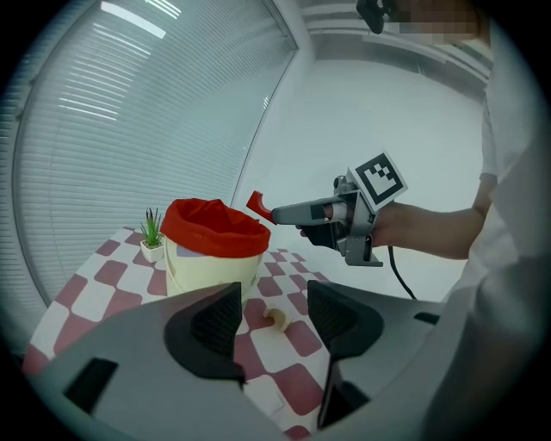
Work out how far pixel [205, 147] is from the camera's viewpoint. approximately 0.551m
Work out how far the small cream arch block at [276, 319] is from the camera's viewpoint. approximately 0.249m
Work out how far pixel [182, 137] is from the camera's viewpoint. approximately 0.438m
